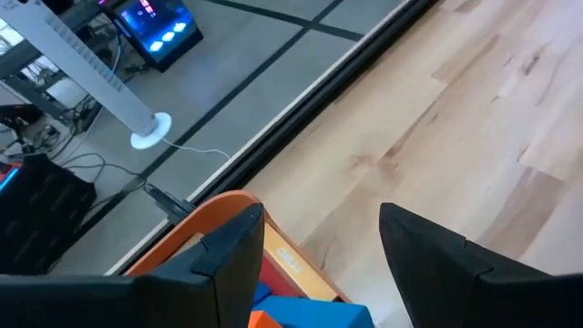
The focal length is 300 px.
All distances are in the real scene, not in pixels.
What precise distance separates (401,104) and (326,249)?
0.570ft

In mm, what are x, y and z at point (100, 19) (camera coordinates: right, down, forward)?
(-1436, -1090, 2164)

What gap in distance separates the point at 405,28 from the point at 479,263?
1.268 ft

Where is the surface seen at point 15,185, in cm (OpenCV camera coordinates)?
(-132.5, 9.0, 139.0)

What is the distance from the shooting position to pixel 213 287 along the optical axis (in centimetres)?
5.8

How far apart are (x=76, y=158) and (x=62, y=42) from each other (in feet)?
3.16

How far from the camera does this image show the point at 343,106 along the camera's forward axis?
339mm

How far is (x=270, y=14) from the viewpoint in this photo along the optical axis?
226.4cm

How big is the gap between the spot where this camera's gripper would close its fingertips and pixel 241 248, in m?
0.04

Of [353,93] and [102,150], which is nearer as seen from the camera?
[353,93]

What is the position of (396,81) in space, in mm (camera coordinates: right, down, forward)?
(117, -97, 335)

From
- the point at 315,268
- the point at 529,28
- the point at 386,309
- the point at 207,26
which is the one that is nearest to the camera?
the point at 315,268

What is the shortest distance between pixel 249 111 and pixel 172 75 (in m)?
0.91

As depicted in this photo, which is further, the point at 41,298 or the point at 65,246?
the point at 65,246

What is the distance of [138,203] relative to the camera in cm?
155.6

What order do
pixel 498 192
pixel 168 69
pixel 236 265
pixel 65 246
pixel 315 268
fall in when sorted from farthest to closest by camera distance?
1. pixel 168 69
2. pixel 65 246
3. pixel 498 192
4. pixel 315 268
5. pixel 236 265

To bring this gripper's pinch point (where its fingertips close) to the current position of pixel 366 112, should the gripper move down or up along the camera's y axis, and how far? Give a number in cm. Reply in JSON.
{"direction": "up", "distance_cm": 7.8}

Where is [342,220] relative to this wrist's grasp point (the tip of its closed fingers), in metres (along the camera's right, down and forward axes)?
(0.032, 0.029, 0.153)

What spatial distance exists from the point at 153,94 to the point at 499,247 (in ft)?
7.61

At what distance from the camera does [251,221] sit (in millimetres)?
87

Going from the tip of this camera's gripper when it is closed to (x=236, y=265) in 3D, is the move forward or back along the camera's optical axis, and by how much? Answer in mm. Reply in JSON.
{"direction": "back", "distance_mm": 38}

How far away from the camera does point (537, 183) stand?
22.9 centimetres

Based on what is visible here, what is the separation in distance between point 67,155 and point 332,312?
8.167 ft

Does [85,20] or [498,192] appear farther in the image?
[85,20]

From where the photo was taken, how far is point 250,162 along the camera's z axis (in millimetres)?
312

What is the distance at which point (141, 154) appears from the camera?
1779 mm

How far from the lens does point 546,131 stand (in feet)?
0.82
